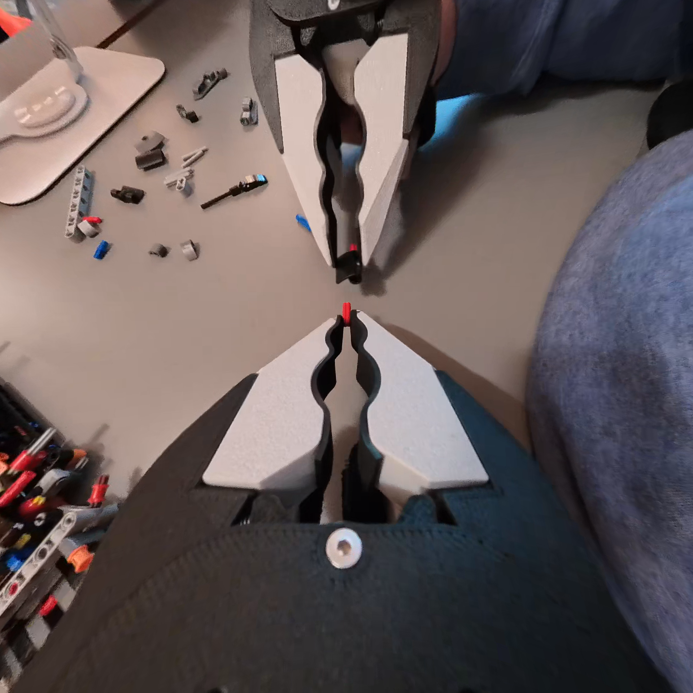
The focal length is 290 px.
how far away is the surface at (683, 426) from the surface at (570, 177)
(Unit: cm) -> 20.1 centimetres.
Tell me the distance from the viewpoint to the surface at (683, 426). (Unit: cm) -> 9.3 centimetres.
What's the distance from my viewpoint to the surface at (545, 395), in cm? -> 14.9 centimetres.
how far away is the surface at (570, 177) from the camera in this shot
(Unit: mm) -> 214 millimetres.
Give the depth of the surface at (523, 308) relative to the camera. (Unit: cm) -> 18.2 centimetres.
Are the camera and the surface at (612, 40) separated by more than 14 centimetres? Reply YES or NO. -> YES.
